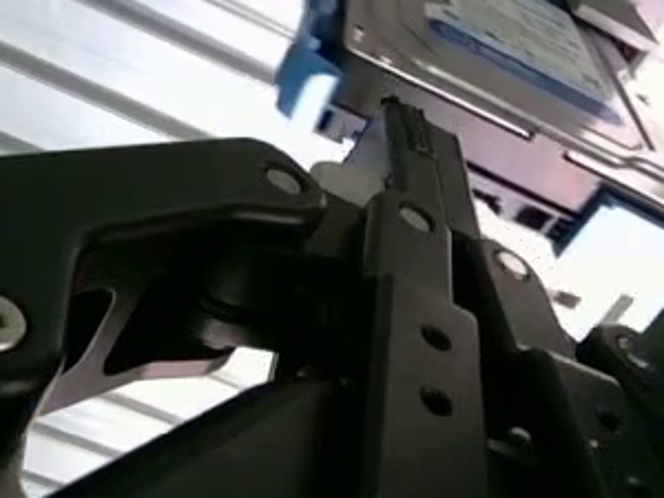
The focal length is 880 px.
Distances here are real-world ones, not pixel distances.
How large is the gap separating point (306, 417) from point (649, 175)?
0.475ft

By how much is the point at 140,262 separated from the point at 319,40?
4.05 inches

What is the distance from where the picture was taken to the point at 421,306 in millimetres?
98

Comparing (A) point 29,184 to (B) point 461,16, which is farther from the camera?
(B) point 461,16

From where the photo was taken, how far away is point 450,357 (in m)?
0.092

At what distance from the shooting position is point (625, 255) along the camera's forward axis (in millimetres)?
202

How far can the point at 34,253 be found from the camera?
84 millimetres

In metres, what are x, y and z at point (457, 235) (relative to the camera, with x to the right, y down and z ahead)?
(0.018, -0.002, 0.128)

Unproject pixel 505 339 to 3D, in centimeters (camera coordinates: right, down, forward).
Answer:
(2.1, 1.1, 10.8)

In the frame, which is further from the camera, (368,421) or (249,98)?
(249,98)

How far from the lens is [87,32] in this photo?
34.2 cm

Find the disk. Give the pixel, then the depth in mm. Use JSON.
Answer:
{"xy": [514, 21], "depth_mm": 250}

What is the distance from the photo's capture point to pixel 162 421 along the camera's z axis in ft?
1.503

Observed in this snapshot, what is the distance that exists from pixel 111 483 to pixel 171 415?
0.395 m

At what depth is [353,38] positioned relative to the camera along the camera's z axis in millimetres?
185

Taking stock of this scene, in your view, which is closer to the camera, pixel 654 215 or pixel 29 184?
pixel 29 184

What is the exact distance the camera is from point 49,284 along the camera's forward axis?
8.1 cm
